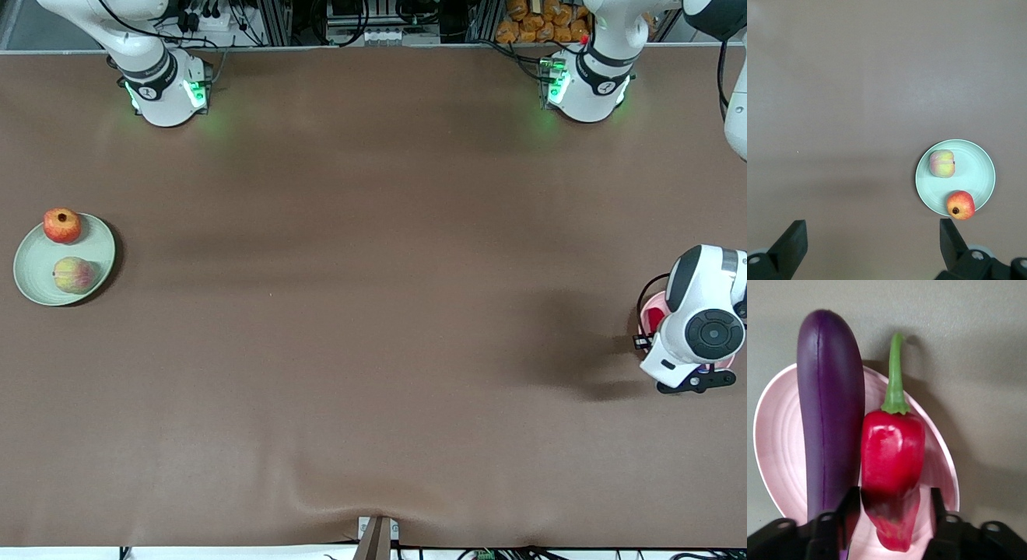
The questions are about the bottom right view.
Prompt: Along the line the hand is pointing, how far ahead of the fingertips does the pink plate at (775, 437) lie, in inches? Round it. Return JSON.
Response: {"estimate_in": 2}

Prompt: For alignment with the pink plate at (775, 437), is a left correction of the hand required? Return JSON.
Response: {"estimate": true}

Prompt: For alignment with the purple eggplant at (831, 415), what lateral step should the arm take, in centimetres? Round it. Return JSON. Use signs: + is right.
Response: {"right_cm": -3}

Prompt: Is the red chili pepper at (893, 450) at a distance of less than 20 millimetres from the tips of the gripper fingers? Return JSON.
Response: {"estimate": false}

